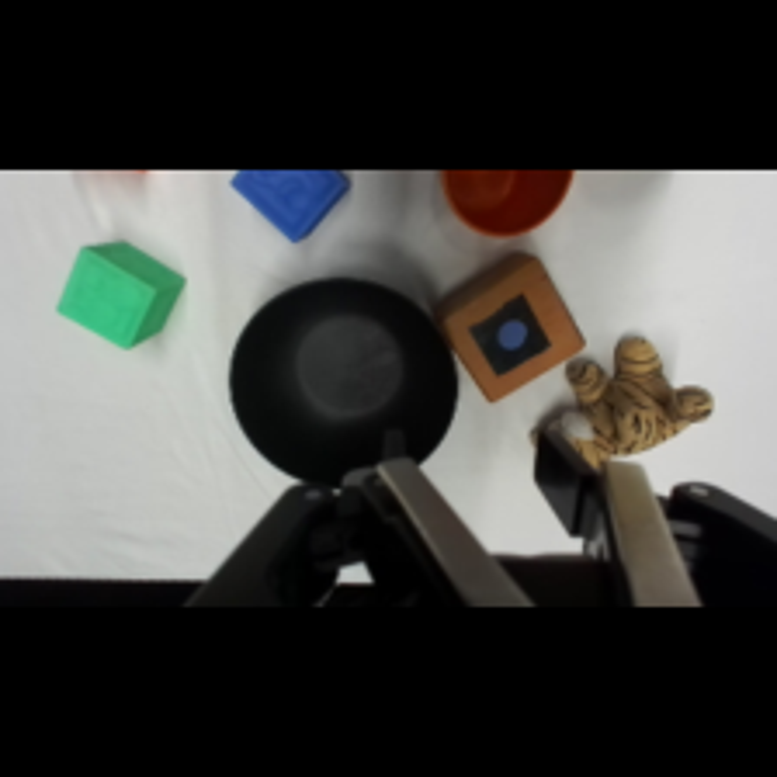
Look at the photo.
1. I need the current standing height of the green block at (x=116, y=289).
2.1 inches
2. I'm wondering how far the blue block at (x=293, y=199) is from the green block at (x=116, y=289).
5.7 inches
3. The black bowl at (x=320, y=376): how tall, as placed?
2.2 inches
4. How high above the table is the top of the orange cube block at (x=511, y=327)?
1.5 inches
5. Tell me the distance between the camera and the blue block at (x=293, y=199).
11.1 inches
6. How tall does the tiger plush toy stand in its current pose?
3.1 inches
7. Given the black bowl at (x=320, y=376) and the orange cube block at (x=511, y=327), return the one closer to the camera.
the orange cube block
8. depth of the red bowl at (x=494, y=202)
12.7 inches
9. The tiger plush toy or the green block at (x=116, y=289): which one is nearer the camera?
the green block
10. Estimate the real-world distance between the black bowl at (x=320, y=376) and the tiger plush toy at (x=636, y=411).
10.6 inches
